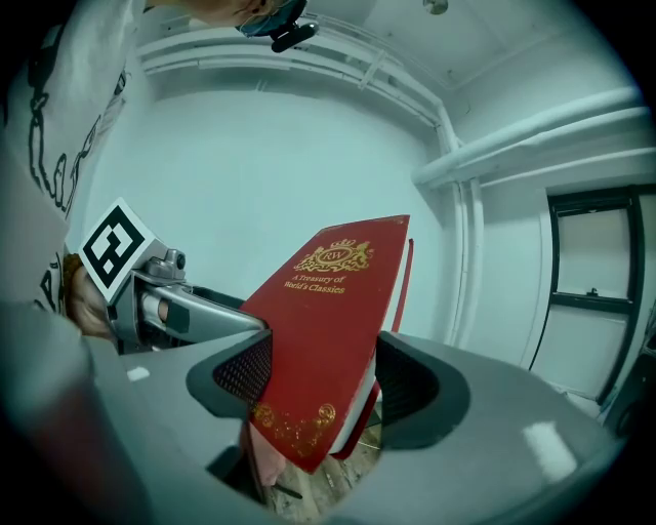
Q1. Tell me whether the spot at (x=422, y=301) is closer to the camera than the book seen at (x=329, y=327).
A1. no

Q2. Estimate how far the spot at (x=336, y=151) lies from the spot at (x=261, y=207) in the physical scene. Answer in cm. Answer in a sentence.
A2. They're about 80.3 centimeters apart.

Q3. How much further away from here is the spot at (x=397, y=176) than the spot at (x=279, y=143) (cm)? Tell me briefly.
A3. About 35.5 centimeters further away.

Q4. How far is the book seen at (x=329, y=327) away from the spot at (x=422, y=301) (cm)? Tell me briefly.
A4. ~188.0 centimeters

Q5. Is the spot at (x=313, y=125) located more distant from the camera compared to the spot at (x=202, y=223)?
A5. yes

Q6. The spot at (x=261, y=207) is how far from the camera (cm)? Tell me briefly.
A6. About 103.5 centimeters.

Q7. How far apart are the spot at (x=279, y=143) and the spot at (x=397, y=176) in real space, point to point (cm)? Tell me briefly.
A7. Around 115.0 centimeters.

